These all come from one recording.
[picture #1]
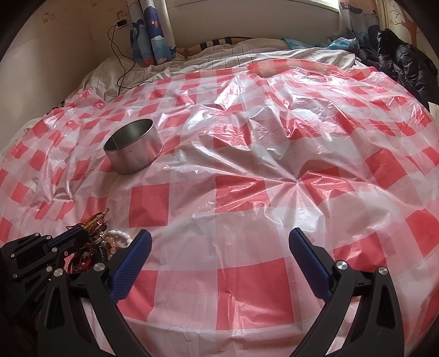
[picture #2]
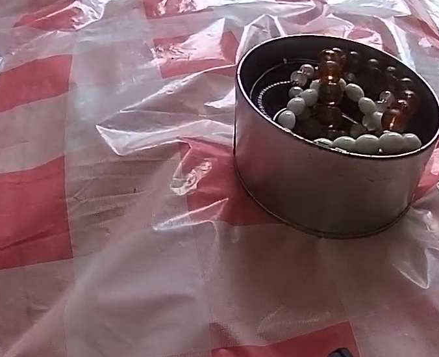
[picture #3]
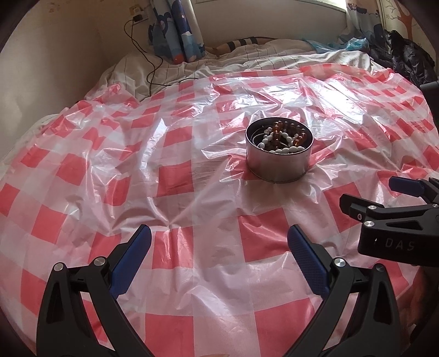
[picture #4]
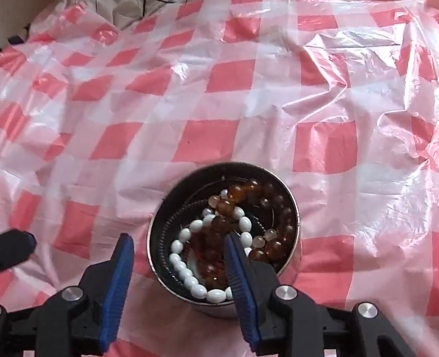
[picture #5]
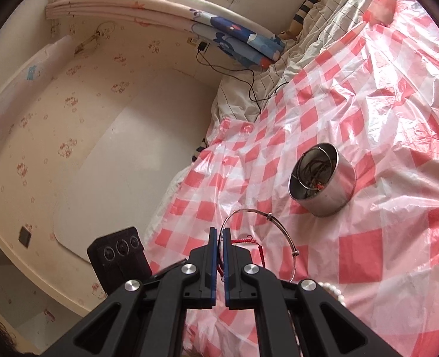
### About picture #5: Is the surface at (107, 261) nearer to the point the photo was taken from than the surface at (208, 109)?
Yes

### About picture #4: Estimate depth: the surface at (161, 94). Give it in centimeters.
33

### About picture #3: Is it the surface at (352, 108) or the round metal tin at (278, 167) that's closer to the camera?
round metal tin at (278, 167)

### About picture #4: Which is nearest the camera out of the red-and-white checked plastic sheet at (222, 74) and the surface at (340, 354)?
surface at (340, 354)

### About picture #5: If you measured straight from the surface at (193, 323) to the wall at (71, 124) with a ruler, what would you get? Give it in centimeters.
116

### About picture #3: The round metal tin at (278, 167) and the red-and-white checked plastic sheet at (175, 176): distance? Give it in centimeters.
15

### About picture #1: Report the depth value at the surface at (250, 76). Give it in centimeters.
45

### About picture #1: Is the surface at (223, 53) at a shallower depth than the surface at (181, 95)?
No

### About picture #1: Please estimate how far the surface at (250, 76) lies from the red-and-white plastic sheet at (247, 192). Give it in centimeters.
45

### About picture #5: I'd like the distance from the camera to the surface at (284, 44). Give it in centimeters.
67

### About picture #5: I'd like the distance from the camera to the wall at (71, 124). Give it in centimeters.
79

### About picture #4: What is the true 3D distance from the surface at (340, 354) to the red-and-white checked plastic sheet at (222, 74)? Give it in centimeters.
32

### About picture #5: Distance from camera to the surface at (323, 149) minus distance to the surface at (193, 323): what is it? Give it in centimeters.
-9

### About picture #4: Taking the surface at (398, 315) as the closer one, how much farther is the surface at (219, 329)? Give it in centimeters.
4

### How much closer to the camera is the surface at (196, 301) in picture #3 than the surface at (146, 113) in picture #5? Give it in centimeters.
84

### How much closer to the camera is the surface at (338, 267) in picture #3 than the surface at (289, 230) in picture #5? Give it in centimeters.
22

